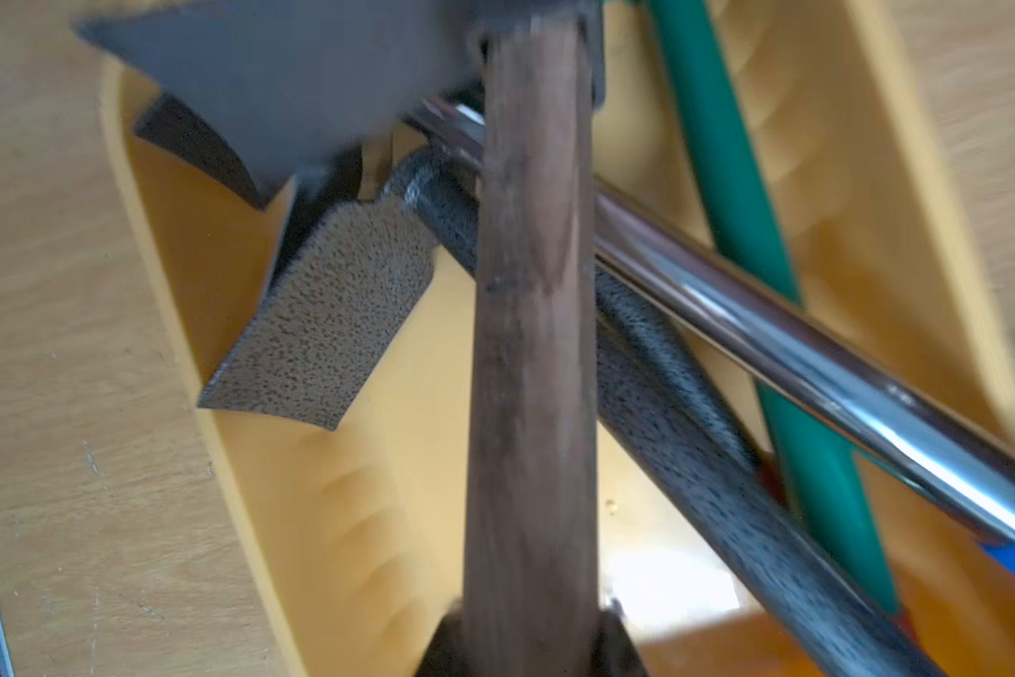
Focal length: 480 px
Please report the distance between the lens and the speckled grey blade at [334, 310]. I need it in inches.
about 7.5in
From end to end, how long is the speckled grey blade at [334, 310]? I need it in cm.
about 9.5cm
